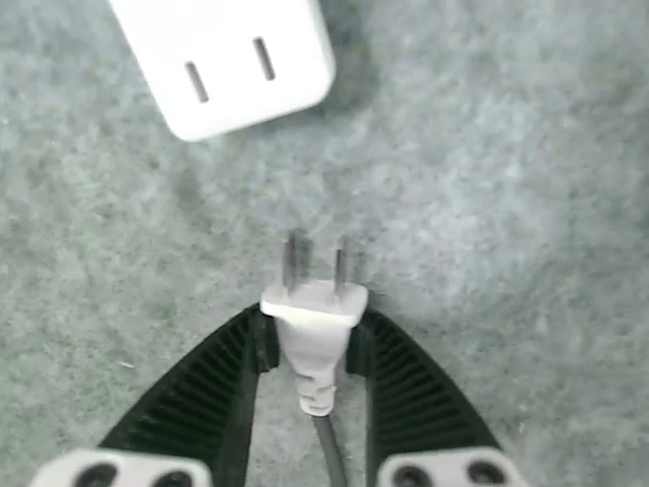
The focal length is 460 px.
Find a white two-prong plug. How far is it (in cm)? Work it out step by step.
Location: (316, 311)
Opposite edges: (260, 308), (348, 337)
Span in pixels = sqrt((348 - 260)^2 + (337 - 308)^2) = 93 px
Actual span ≈ 2.2 cm
Distance = focal length * actual span / span in pixels = 460 * 2.2 / 93 = 10.9 cm
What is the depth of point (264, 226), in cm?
10.9
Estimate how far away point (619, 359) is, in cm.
11.9
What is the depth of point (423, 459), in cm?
7.6
